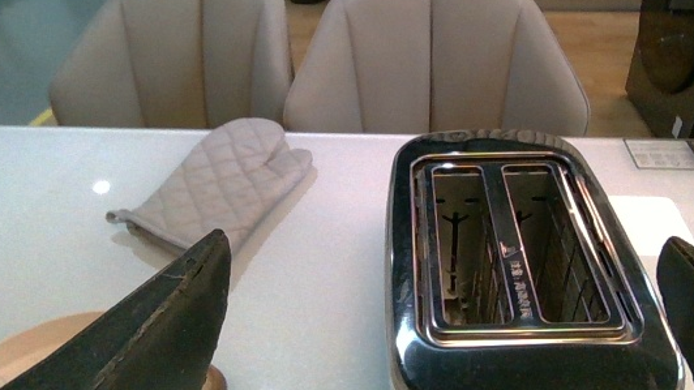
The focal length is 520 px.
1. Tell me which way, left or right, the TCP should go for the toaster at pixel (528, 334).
Right
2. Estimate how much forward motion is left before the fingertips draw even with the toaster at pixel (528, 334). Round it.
11 cm
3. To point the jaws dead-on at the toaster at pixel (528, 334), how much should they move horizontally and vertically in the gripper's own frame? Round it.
Right: 6 cm; down: 16 cm
